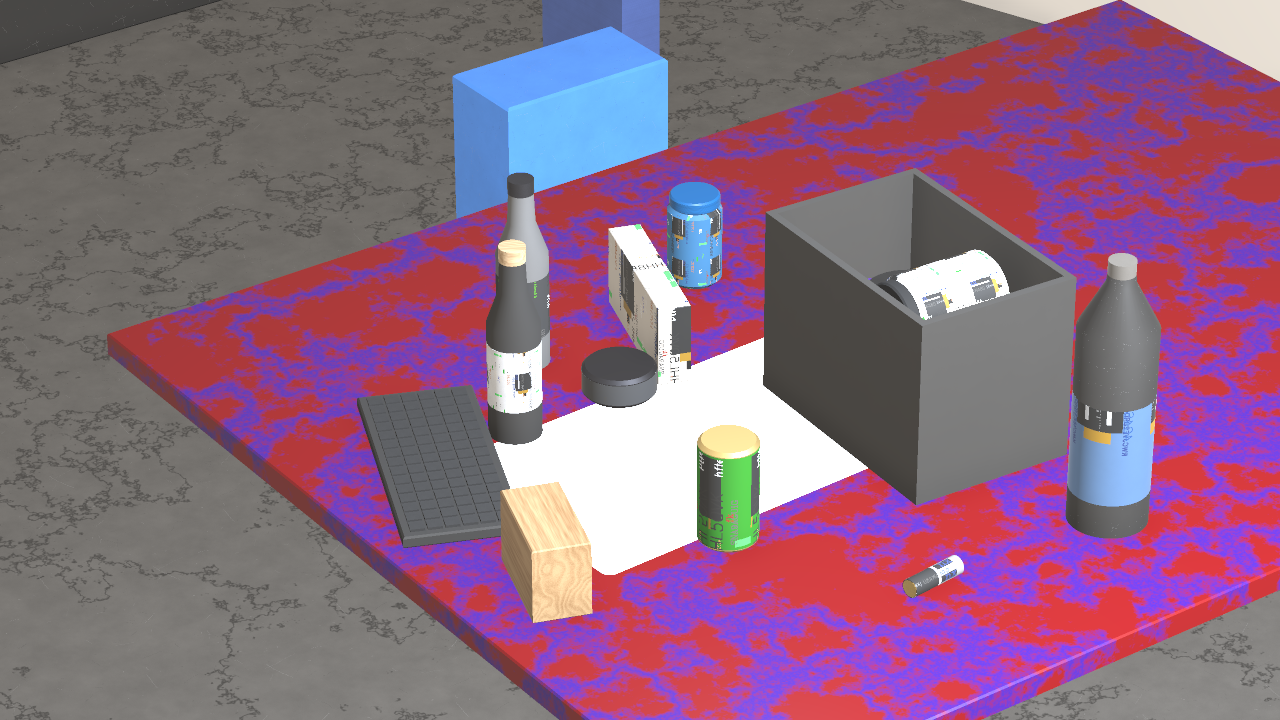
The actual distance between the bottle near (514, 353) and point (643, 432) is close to 0.2 m.
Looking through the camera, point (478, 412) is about 4.7 m away.
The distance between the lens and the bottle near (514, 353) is 4.6 m.
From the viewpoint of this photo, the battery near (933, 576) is 4.4 m away.
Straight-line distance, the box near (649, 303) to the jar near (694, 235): 0.2 m.
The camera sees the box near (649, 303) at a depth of 4.7 m.
